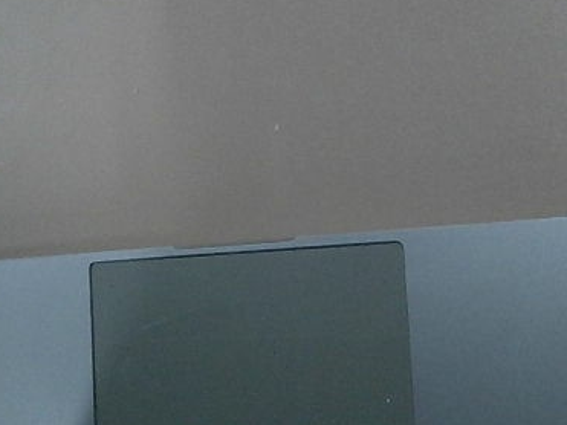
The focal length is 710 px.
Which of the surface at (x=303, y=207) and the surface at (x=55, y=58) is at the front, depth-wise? The surface at (x=303, y=207).
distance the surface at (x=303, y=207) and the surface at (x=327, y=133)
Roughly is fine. 0.03 metres.
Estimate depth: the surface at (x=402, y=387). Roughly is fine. 0.25 metres.
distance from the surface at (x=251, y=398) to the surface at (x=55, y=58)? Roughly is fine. 0.18 metres.
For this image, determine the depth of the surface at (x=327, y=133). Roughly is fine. 0.28 metres.
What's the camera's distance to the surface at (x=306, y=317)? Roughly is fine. 0.27 metres.
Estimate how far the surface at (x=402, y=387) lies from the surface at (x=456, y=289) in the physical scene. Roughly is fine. 0.04 metres.
